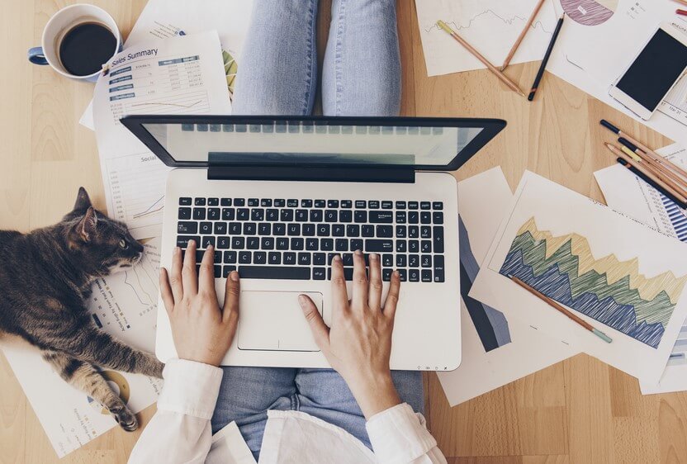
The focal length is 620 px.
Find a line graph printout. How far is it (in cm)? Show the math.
Position in the image: (151, 94)
Endpoints: (115, 216), (184, 36)
Size in the image = √((184 − 115)² + (216 − 36)²) = 193 px
Actual size ≈ 28.8 cm
Distance from the camera = focal length × actual size / size in the image = 620 × 28.8 / 193 = 92.5 cm
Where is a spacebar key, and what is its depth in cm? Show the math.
Position in the image: (274, 272)
Endpoints: (239, 272), (310, 273)
Size in the image = √((310 − 239)² + (273 − 272)²) = 71 px
Actual size ≈ 8.9 cm
Distance from the camera = focal length × actual size / size in the image = 620 × 8.9 / 71 = 77.7 cm
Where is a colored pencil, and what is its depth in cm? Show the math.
Position in the image: (563, 310)
Endpoints: (509, 276), (612, 341)
Size in the image = √((612 − 509)² + (341 − 276)²) = 122 px
Actual size ≈ 17.4 cm
Distance from the camera = focal length × actual size / size in the image = 620 × 17.4 / 122 = 88.4 cm
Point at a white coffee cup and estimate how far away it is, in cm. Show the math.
Position in the image: (66, 26)
Endpoints: (31, 62), (107, 13)
Size in the image = √((107 − 31)² + (62 − 13)²) = 90 px
Actual size ≈ 13.0 cm
Distance from the camera = focal length × actual size / size in the image = 620 × 13.0 / 90 = 89.6 cm
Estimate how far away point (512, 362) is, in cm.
89.8
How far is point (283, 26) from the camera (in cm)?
91.2
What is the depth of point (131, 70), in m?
0.936
